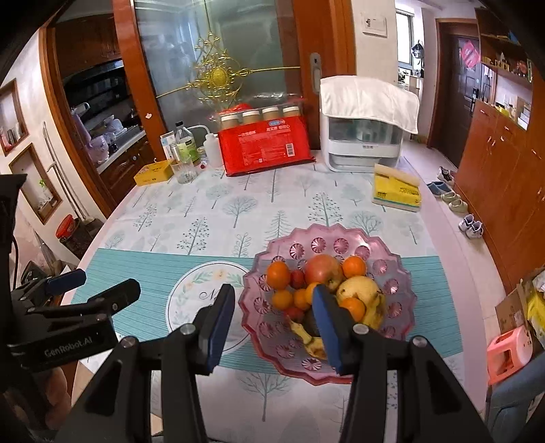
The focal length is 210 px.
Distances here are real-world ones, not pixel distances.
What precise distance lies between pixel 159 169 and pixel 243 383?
0.786 metres

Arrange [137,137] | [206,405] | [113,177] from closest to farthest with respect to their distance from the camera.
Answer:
[206,405]
[113,177]
[137,137]

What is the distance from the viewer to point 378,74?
49.0 cm

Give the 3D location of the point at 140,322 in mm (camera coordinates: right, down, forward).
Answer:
(-286, 189, 353)

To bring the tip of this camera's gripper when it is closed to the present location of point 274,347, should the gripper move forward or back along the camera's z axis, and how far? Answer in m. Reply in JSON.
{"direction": "forward", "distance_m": 0.136}

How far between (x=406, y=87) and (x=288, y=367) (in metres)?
3.347

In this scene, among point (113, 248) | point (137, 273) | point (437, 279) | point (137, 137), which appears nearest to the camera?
point (437, 279)

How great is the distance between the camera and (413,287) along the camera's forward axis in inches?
13.31

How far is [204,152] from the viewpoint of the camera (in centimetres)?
73.1

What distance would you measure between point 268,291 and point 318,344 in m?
0.127

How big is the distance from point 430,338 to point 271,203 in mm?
496

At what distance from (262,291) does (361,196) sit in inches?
15.21

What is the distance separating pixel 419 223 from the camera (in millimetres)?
444

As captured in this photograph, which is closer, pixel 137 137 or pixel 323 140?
pixel 323 140

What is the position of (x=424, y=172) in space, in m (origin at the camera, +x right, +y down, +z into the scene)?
(1.737, -0.707, 1.847)

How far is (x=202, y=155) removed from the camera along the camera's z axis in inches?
29.83

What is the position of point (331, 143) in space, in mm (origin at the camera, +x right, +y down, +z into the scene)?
(167, -261, 542)

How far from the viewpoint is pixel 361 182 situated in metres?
0.576

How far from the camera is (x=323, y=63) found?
1.676 ft

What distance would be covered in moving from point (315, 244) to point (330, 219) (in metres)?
0.131

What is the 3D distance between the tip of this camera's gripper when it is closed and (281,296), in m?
0.201

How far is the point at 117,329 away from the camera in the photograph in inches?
13.41

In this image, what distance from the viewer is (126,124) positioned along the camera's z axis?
1.519 m

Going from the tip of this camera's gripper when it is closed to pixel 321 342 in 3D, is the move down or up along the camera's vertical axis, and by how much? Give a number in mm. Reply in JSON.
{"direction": "down", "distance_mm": 109}

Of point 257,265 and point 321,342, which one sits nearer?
point 321,342

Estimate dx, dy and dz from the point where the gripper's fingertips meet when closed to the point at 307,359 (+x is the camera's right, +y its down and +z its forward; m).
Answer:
(0.048, 0.141, 0.126)

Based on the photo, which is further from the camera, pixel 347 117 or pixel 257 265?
pixel 347 117
